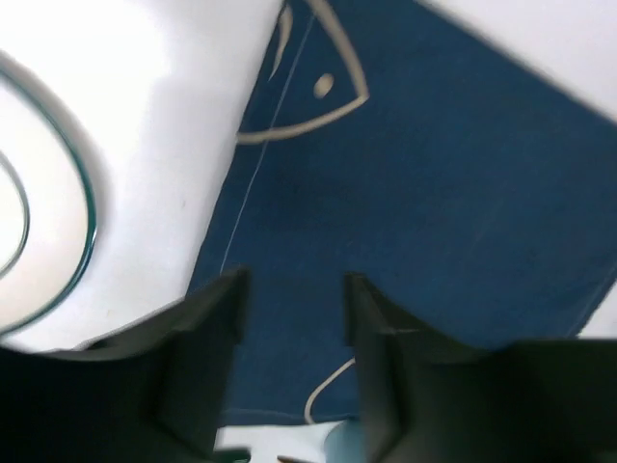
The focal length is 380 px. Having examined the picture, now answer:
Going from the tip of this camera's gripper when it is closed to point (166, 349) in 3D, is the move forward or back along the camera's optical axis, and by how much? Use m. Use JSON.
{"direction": "back", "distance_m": 0.075}

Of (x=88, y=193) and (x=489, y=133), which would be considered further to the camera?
(x=489, y=133)

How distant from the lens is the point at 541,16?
0.858 ft

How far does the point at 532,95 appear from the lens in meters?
0.285

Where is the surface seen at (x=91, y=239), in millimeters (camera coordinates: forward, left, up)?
(236, 136, -3)

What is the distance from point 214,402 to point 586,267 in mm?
434

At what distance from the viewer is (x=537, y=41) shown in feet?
0.882

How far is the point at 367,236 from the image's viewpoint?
11.71 inches

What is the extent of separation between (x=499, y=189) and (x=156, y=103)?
0.883 ft

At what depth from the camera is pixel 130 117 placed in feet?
0.705

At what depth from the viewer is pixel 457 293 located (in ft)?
1.167

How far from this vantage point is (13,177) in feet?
0.688

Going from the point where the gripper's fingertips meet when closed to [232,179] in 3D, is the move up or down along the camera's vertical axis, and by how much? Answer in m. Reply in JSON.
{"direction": "up", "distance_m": 0.053}

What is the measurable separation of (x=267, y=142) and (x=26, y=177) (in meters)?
0.140

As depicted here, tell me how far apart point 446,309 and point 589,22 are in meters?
0.253

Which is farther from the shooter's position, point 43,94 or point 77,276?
point 77,276

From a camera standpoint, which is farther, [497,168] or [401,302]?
[401,302]

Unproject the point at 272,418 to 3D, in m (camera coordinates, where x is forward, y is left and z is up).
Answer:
(0.355, 0.034, -0.172)

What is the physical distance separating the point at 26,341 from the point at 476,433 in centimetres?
30.4

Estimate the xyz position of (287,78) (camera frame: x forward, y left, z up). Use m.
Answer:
(0.229, 0.013, 0.095)

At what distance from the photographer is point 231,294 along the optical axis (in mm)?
131

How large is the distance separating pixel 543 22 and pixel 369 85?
0.137 m

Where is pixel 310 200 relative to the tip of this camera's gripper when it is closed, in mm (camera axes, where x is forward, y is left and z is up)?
(120, -8, 41)

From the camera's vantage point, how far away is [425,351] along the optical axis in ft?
0.228

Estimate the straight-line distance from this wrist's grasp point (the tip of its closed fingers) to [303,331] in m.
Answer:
0.183

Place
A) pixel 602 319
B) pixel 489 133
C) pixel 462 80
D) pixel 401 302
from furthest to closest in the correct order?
pixel 602 319 → pixel 401 302 → pixel 489 133 → pixel 462 80

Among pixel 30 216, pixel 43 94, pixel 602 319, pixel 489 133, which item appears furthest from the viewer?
pixel 602 319
